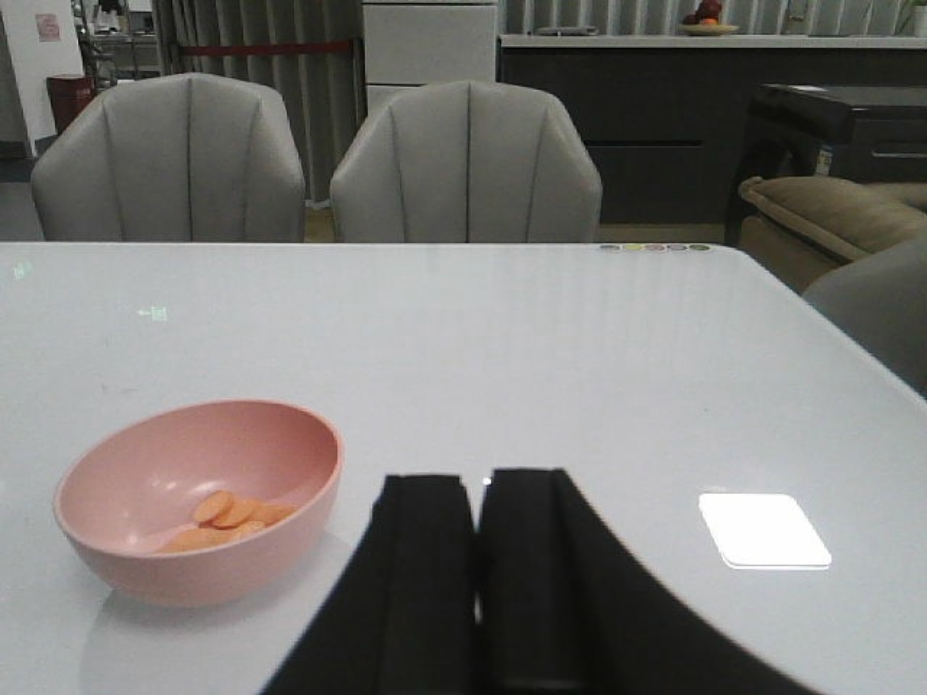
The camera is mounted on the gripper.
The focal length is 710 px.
how much to nudge the hand left or right for the bowl at 133,491
Measure in centimetres. -> left: 17.9cm
Robot self-check: advance 40cm in gripper direction; still short of the bowl at 133,491? -> no
